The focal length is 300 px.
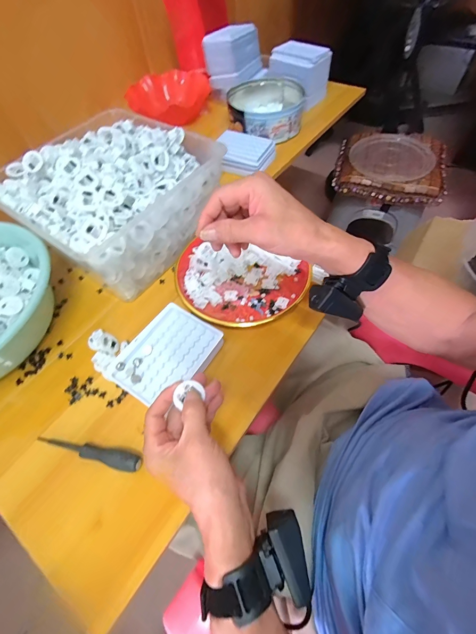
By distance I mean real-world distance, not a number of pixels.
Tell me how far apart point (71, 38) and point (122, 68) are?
13.0 centimetres

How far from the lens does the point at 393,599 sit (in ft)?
0.75

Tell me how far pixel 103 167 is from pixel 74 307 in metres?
0.23

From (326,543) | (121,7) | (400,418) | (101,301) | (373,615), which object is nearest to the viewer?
(373,615)

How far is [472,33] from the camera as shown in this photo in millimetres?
1251

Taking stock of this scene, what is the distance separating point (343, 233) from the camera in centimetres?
30.9

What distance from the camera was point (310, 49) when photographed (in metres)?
0.71

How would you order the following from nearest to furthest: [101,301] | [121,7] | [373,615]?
[373,615] < [101,301] < [121,7]

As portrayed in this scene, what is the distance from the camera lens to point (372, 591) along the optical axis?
246 mm

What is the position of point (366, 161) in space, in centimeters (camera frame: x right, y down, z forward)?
(37.0, -44.8, 86.1)

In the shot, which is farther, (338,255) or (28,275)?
(28,275)

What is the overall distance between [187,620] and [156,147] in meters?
0.60

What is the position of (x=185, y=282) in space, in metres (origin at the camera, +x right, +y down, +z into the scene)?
(-0.088, -0.058, 0.502)

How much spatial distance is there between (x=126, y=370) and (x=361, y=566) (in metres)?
0.32

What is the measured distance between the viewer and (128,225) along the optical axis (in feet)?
1.40

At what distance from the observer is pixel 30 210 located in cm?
42.2

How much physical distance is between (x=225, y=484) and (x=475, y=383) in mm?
360

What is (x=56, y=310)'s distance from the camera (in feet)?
1.62

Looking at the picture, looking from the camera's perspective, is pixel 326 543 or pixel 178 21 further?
pixel 178 21

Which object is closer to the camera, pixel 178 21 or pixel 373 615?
pixel 373 615

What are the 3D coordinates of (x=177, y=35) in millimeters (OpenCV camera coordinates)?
(-149, -694, 737)

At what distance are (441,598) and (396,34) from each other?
1.46m

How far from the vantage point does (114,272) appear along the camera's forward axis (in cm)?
42.7
